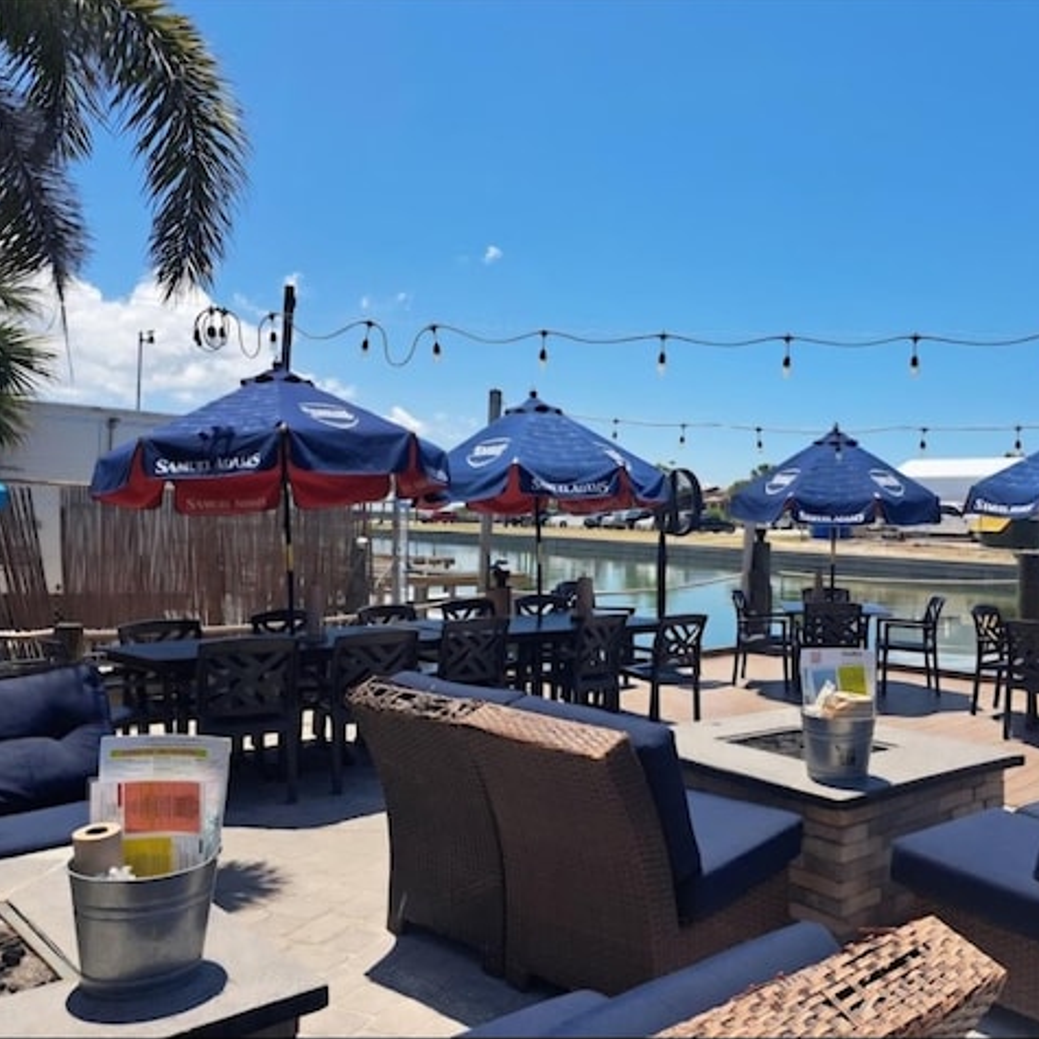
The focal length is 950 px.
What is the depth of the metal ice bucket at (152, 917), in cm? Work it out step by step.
Edge pixels: (70, 900), (212, 900)
Real size ~ 25.4 cm
Size in pixels = 212 - 70 = 142 px
Depth = focal length * real size / size in pixels = 950 * 25.4 / 142 = 169.9 cm
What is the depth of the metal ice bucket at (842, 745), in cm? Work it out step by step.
Edge pixels: (841, 716), (841, 787)
Real size ~ 23.6 cm
Size in pixels = 787 - 716 = 71 px
Depth = focal length * real size / size in pixels = 950 * 23.6 / 71 = 315.8 cm
